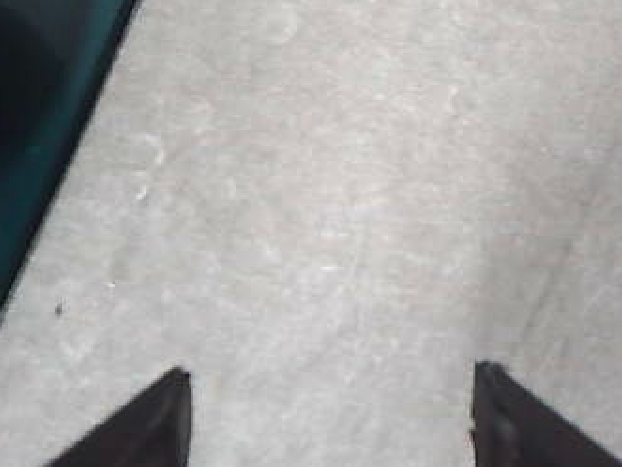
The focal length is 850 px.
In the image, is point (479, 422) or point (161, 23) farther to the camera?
point (161, 23)

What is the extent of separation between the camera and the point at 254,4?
28.8cm

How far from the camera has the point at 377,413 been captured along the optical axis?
25.3cm

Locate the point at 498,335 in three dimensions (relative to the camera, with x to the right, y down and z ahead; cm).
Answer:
(5.6, 3.0, 25.6)

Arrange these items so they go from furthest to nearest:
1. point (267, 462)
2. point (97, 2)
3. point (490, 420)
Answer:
point (97, 2)
point (267, 462)
point (490, 420)

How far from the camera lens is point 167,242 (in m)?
0.270

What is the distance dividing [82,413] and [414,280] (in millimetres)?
107

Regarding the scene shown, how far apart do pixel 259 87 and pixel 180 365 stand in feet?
0.304

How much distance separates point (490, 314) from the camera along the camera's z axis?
25.7cm

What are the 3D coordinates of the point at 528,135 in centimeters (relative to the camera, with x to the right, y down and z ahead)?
(6.9, -3.1, 27.0)

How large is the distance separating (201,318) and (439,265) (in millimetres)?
75

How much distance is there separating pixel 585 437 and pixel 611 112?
190mm

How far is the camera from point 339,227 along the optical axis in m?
0.267

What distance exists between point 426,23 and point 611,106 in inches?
2.59

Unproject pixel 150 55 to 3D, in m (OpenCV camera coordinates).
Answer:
(-0.054, -0.060, 0.285)

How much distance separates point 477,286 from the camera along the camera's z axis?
260 millimetres

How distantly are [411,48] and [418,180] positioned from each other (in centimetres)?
4.6

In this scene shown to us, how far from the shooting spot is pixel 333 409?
0.834ft

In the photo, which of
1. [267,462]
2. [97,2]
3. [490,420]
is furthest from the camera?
[97,2]

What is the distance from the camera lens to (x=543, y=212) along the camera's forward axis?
0.264m

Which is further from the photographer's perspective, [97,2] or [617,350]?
[97,2]

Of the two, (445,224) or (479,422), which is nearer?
(479,422)

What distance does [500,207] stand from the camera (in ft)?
0.869
